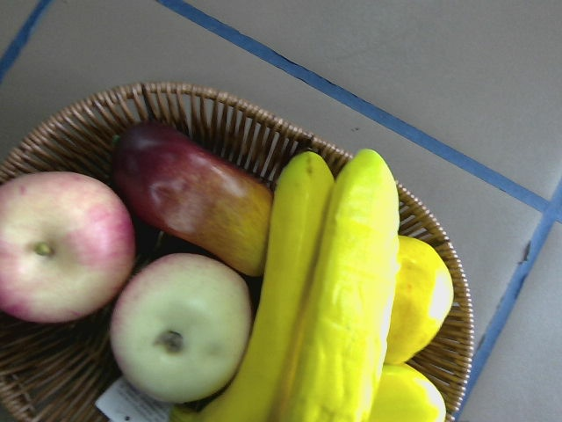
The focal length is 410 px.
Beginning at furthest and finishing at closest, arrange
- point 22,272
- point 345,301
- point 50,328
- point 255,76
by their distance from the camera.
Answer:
point 255,76 > point 50,328 > point 22,272 > point 345,301

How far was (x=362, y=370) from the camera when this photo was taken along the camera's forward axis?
0.139m

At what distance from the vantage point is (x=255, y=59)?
0.284 m

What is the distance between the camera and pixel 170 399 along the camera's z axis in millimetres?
174

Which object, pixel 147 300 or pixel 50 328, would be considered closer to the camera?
pixel 147 300

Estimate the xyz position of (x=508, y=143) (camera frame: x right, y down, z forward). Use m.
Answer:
(0.167, -0.048, 0.299)

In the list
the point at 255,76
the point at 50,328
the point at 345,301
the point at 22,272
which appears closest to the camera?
the point at 345,301

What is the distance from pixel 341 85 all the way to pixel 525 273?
0.192 meters

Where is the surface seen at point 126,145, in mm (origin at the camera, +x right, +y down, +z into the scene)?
(-77, -31, 200)

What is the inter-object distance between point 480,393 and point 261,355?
0.213 m

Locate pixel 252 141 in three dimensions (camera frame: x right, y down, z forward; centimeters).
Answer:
(-1.8, -4.1, 24.3)

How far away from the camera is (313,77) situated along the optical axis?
0.287 m

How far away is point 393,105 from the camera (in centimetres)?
29.2

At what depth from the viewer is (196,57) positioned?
28.0 centimetres

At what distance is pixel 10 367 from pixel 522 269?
0.326m

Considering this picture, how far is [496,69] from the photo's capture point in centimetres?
30.0

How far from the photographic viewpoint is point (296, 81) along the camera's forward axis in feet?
0.938

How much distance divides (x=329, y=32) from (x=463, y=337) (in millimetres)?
218

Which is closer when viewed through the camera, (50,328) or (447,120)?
(50,328)

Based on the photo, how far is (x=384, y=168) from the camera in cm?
16.6

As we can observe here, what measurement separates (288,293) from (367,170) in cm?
5.8

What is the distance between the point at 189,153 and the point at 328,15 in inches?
6.50

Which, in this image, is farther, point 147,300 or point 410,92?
point 410,92
